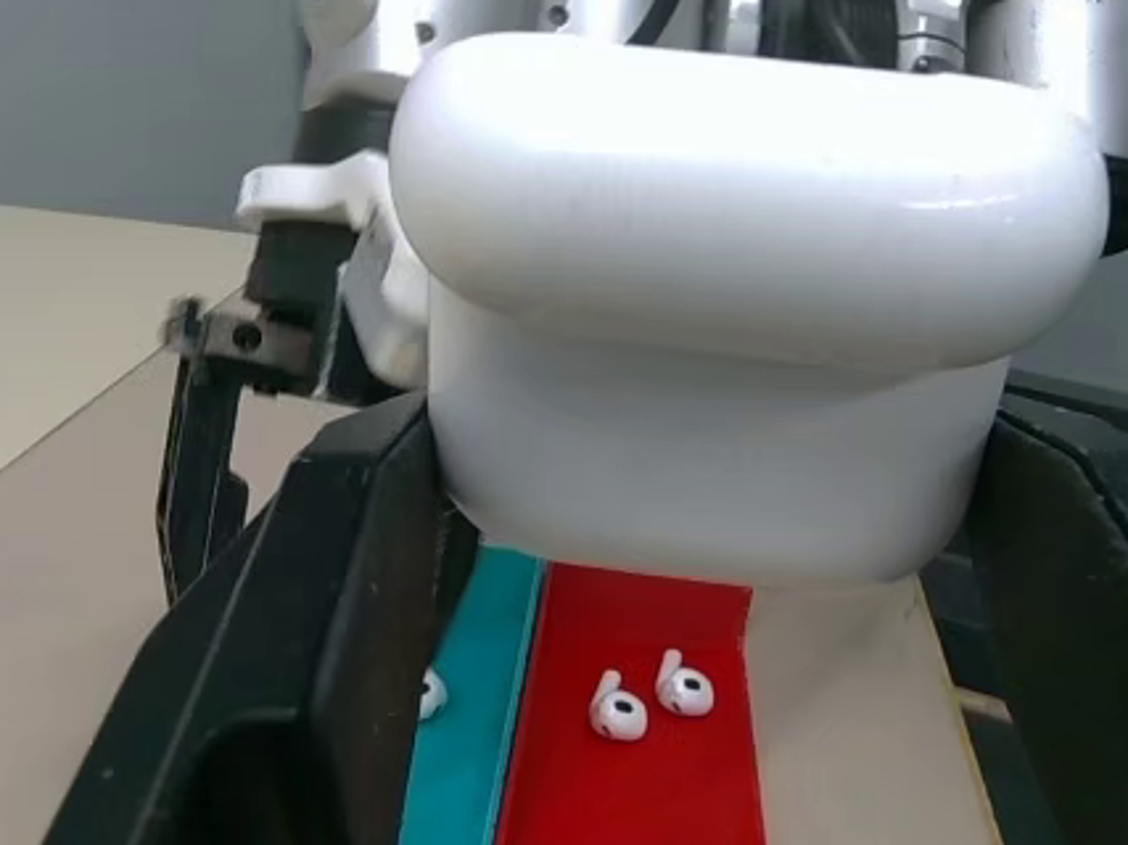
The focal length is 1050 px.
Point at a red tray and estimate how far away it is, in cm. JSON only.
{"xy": [632, 841], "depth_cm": 27.7}
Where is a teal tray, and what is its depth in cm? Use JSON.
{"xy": [460, 748], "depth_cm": 30.3}
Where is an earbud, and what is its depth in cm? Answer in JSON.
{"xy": [614, 714], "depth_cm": 31.0}
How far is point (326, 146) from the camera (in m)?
0.249
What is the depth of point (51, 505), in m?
0.416
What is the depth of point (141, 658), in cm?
6.4
